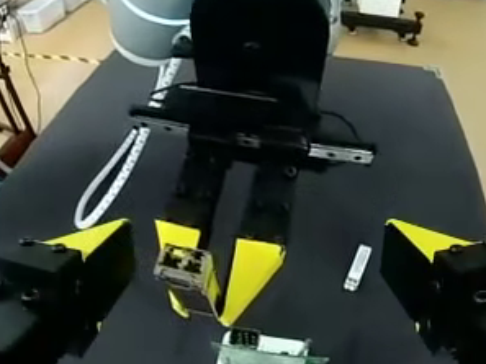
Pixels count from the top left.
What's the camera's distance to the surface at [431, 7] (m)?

2.52 m.

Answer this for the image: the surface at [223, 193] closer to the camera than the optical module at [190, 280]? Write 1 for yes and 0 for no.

0

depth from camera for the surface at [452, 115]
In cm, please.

51 cm.

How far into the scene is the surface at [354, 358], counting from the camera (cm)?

30 cm.

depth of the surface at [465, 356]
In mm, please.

58 mm.

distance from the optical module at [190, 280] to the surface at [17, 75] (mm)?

2583 mm.

